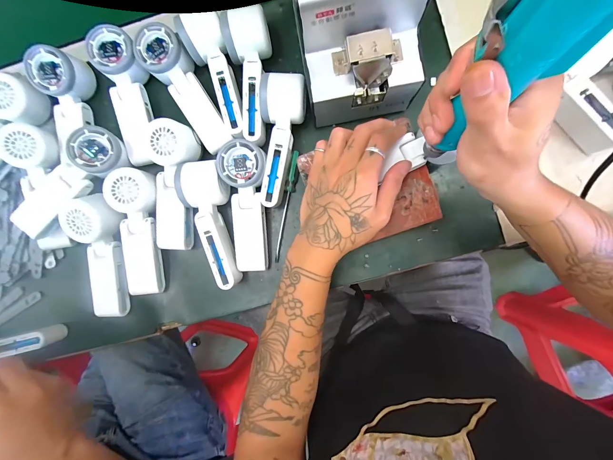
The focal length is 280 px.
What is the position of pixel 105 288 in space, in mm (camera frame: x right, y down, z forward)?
(-272, 80, 376)

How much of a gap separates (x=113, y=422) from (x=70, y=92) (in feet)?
1.921

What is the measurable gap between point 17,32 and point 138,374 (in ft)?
3.942

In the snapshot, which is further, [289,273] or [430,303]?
[430,303]

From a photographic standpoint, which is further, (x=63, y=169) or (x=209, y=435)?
(x=209, y=435)

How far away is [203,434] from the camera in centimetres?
52.6

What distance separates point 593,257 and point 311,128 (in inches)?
12.97

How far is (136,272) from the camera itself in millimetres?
373

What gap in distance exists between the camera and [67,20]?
1061 millimetres

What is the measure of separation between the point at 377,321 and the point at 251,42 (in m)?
0.470

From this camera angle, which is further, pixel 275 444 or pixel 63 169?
pixel 63 169

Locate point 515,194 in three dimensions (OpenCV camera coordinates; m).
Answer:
(0.174, -0.029, 0.232)

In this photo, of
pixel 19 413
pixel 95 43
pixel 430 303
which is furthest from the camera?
pixel 430 303

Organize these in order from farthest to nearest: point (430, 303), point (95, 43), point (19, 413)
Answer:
point (430, 303) > point (95, 43) > point (19, 413)

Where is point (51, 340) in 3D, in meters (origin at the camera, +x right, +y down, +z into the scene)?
(-0.345, 0.149, 0.375)

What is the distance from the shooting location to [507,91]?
164mm

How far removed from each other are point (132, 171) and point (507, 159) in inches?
15.54

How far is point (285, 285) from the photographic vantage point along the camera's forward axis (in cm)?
31.0

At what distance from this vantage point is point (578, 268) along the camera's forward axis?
0.258m

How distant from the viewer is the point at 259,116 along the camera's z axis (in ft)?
1.163

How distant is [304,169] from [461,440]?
1.009 ft

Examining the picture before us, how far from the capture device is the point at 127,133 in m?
0.375

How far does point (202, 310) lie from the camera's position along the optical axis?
390 mm
